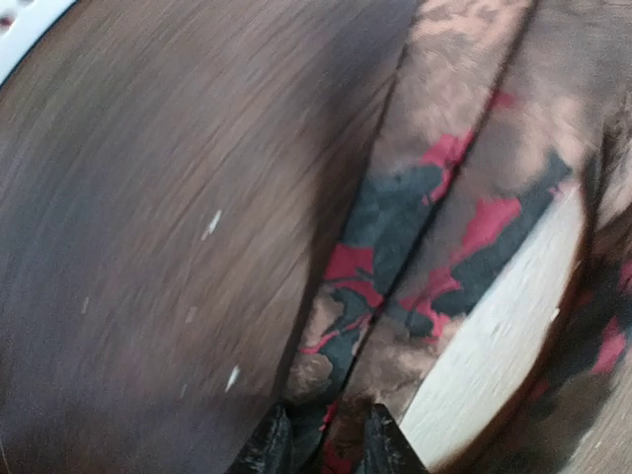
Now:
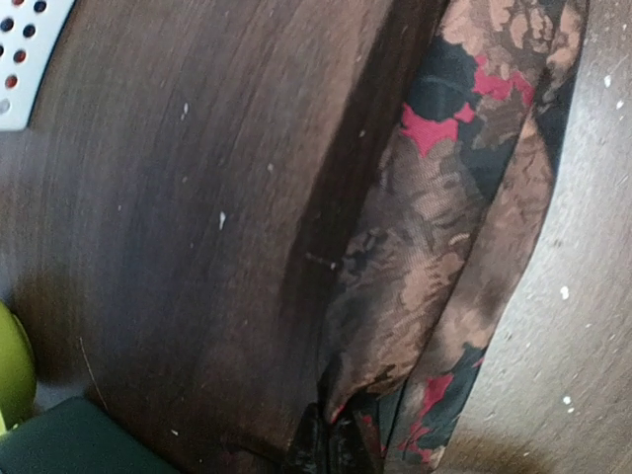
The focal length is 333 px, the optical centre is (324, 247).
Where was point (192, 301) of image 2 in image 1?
[169, 442]
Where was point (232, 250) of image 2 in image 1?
[239, 409]
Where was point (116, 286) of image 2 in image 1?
[61, 387]
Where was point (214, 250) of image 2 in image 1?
[215, 402]
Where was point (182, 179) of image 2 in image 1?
[190, 308]
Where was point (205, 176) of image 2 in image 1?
[225, 318]
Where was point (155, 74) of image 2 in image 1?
[186, 145]
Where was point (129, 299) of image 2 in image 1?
[79, 408]
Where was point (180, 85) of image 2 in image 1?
[218, 181]
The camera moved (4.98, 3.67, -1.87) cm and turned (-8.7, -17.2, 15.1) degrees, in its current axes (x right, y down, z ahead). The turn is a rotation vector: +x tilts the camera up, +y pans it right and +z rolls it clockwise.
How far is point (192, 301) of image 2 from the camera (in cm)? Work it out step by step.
In image 1: (169, 442)
Lens distortion: too large to triangulate
Depth by eye: about 13.0 cm
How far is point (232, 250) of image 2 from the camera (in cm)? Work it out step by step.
In image 1: (239, 409)
Lens distortion: too large to triangulate
Depth by eye: about 12.2 cm
